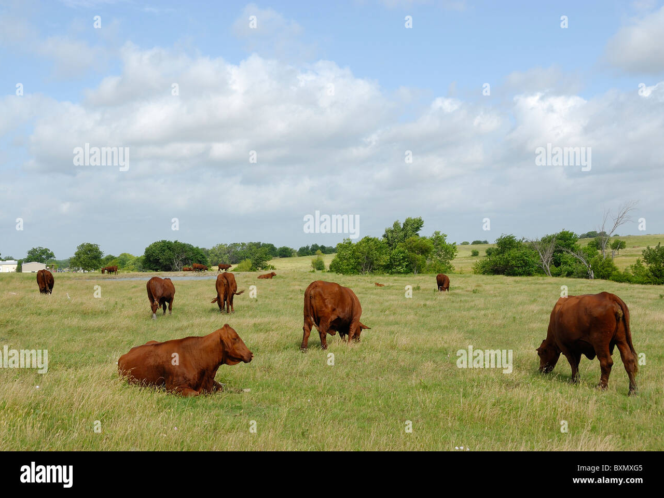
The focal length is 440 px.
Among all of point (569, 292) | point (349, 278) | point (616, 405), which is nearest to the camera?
point (616, 405)

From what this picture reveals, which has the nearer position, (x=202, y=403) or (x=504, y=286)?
(x=202, y=403)

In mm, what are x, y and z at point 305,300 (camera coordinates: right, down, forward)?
(-730, 1416, 12022)

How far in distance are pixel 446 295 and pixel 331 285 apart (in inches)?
698

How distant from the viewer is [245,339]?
12.5 metres

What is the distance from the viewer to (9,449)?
4671 mm

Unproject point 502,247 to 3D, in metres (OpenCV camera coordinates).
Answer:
(30.47, -0.21, 78.35)

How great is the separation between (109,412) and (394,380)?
514 cm

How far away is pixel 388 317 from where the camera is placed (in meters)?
18.2

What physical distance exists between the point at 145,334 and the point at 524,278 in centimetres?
3985

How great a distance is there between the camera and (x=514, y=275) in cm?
6709

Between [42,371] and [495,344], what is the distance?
11.6 meters

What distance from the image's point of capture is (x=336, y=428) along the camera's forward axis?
19.3 ft

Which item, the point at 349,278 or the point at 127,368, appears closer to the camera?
the point at 127,368

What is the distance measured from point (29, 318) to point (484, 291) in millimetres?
26530

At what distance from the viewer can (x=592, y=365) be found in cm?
1058

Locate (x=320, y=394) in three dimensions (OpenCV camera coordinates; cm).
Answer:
(-20, 257, 775)

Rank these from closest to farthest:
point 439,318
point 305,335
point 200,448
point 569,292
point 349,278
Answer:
point 200,448
point 305,335
point 439,318
point 569,292
point 349,278

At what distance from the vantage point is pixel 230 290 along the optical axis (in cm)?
1954

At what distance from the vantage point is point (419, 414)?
22.3 feet

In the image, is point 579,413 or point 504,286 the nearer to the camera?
point 579,413

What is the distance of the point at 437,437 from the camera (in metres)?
5.70

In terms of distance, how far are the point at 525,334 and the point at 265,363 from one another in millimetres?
9443
